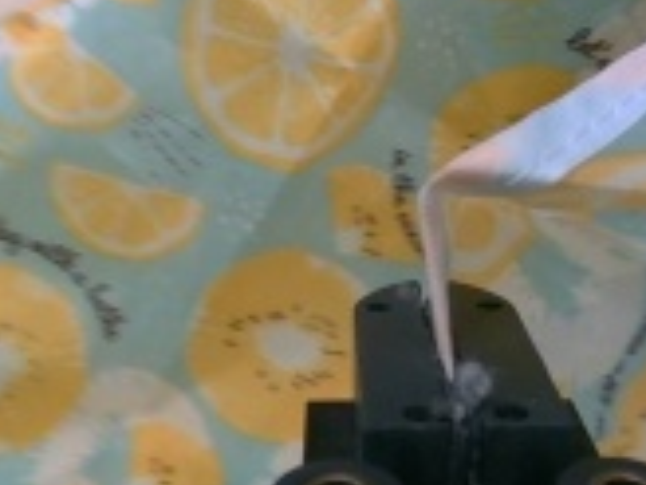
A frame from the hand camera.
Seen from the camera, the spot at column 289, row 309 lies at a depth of 199mm.
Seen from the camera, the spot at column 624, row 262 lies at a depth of 194mm.
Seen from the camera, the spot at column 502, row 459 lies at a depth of 77mm.
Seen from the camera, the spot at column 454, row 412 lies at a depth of 81mm.
